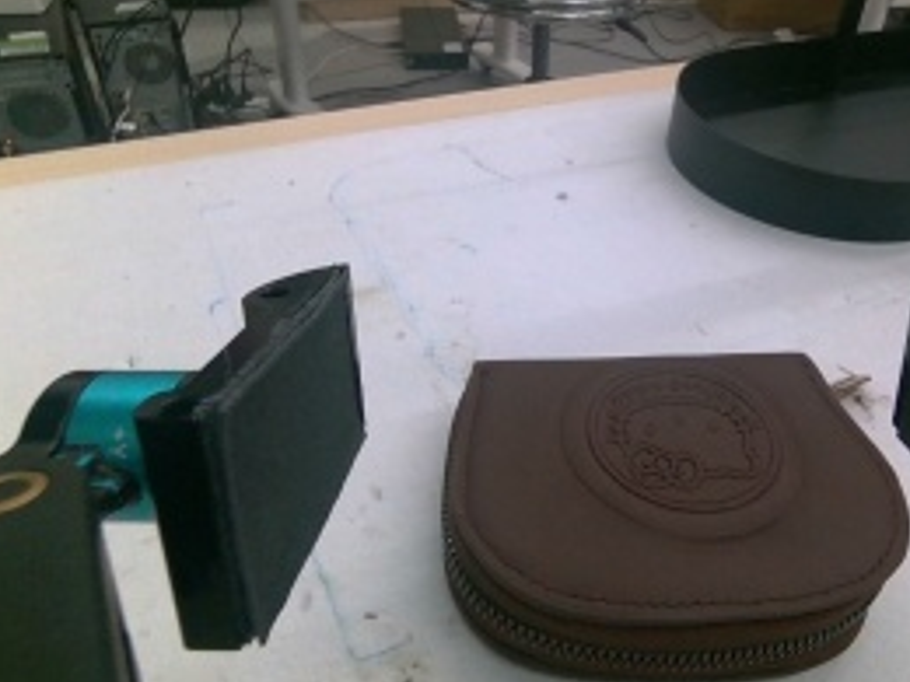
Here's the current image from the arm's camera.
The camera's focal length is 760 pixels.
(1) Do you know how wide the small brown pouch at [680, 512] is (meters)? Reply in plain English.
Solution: Edge to edge, the small brown pouch at [680, 512] spans 0.107m.
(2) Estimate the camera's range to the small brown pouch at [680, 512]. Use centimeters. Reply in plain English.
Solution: The camera sees the small brown pouch at [680, 512] at a depth of 17.2cm.
